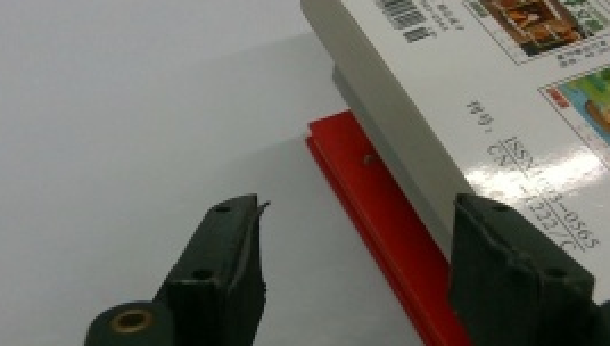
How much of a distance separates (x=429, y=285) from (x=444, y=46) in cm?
7.1

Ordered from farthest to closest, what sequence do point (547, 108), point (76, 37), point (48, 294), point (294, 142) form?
point (76, 37) > point (294, 142) > point (48, 294) > point (547, 108)

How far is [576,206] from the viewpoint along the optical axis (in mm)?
118

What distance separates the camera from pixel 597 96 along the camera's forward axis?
0.14 m

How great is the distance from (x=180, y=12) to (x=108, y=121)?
0.07 meters

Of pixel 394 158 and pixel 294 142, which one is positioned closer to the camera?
pixel 394 158

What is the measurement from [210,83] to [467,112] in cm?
11.5

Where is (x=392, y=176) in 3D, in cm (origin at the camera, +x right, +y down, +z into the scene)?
(3.0, 0.1, 16.7)

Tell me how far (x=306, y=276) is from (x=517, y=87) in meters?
0.09

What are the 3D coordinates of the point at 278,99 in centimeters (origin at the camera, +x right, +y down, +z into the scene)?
(-1.0, -3.0, 20.4)

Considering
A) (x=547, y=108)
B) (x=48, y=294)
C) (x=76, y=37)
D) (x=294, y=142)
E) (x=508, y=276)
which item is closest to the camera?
(x=508, y=276)

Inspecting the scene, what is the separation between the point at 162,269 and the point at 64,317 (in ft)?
0.10

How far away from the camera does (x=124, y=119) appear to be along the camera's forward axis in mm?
198

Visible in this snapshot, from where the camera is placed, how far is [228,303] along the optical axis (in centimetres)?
7.3

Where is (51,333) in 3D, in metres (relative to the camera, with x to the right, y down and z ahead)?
(-0.077, 0.049, 0.149)

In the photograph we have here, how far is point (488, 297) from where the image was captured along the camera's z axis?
3.19 inches

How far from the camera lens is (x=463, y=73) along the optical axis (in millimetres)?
140

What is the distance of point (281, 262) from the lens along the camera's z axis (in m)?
0.16

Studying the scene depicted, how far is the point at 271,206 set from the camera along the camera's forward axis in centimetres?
17.4

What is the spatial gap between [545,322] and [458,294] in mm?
26

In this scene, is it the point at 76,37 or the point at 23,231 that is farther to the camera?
the point at 76,37

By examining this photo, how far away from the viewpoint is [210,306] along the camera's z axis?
0.233 feet

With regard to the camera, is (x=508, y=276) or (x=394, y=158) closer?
(x=508, y=276)
